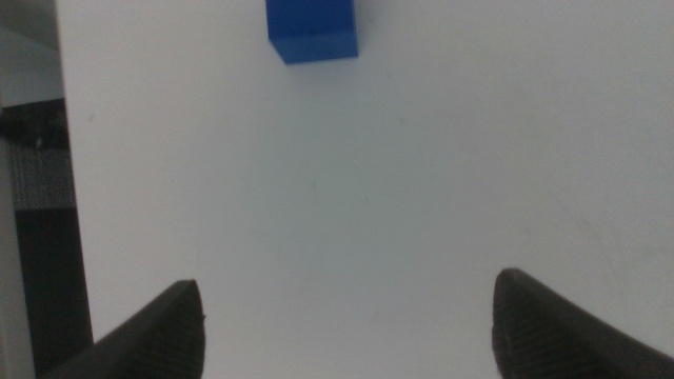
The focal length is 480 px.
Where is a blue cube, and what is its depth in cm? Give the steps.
Position in the image: (312, 30)
Edge pixels: (267, 33), (355, 26)
Apparent size = √((355 − 267)² + (33 − 26)²) = 88 px
Real size ≈ 5.1 cm
Depth = focal length × real size / apparent size = 480 × 5.1 / 88 = 27.8 cm
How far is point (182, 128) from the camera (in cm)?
34.0
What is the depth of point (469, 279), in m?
0.315
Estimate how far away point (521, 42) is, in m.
0.316
